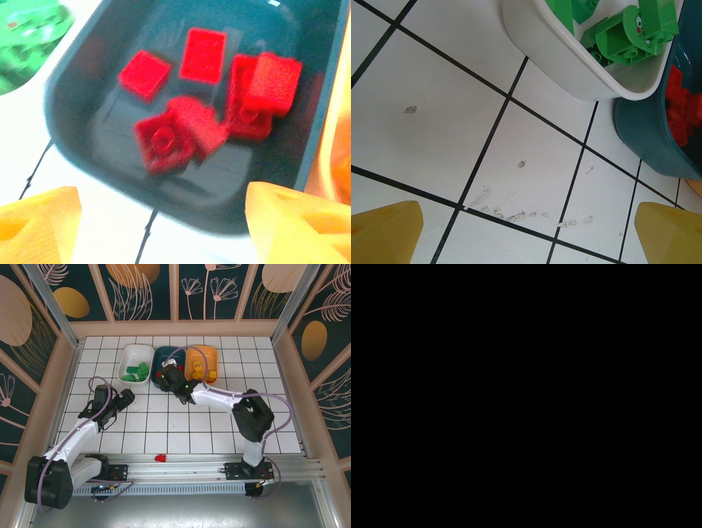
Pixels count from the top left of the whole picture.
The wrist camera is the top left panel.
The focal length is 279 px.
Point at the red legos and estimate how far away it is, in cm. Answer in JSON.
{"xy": [201, 55], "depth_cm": 23.1}
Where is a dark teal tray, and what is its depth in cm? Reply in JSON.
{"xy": [92, 52], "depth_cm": 20.5}
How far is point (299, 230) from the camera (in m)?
0.06
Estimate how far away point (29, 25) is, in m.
0.20
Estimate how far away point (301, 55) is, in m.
0.24
